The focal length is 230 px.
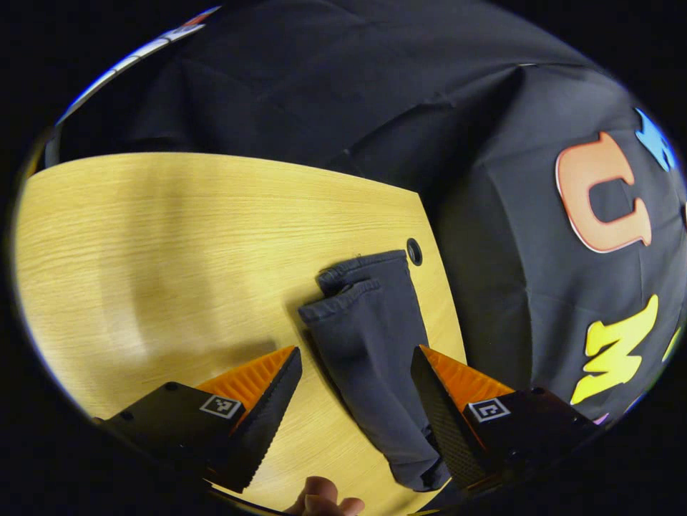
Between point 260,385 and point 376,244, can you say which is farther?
point 376,244

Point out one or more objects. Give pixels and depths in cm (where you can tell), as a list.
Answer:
- dark jeans (371, 343)
- wooden counter (179, 244): 13.9 cm

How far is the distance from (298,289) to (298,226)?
7.1 centimetres

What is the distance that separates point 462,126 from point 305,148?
432 millimetres

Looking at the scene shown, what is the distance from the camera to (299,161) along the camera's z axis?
63.7 cm

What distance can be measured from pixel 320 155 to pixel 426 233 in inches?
15.99

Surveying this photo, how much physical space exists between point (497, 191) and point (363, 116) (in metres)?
0.386

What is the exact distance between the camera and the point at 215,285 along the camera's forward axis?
6.01 inches

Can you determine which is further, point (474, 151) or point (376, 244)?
point (474, 151)

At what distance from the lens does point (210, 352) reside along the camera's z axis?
13.2 centimetres

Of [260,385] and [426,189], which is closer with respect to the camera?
[260,385]

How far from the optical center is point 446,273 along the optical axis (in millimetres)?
500

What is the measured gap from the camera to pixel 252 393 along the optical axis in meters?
0.083

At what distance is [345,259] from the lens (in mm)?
262

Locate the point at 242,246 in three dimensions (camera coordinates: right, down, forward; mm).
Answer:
(-84, -11, 179)

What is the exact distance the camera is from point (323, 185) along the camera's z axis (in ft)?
0.875

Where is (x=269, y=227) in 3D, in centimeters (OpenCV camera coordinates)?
(-6.9, -3.2, 20.2)

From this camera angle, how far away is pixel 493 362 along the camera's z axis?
1.433 ft
